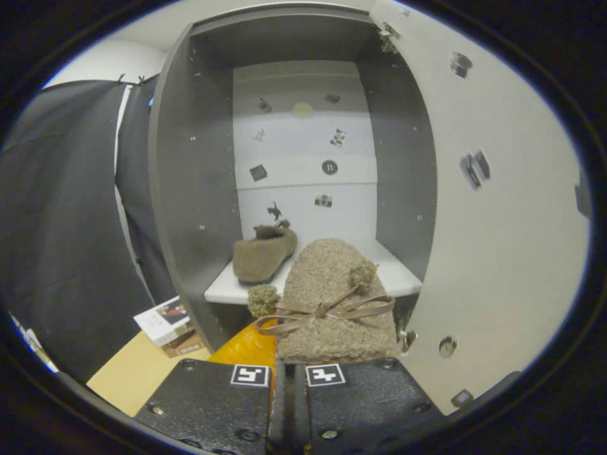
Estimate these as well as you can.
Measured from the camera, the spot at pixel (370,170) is 479 millimeters away.
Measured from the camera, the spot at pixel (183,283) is 223 millimeters away.
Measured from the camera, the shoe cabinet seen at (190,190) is 266 millimeters away.
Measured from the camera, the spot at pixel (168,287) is 798 millimeters away.
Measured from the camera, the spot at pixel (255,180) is 488 millimeters away.
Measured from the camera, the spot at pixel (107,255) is 595 millimeters away.
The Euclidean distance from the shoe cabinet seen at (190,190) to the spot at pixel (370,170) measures 406 millimeters.
